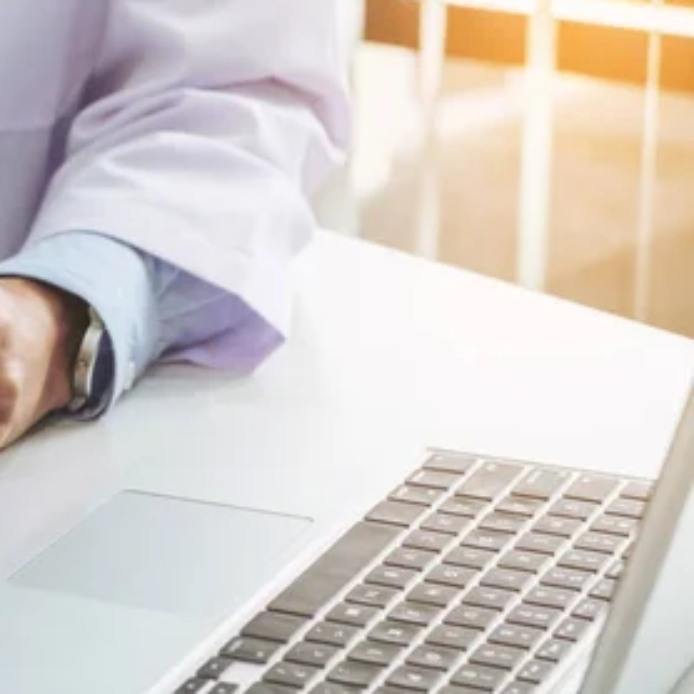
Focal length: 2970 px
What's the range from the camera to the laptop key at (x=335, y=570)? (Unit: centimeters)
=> 101.4 cm
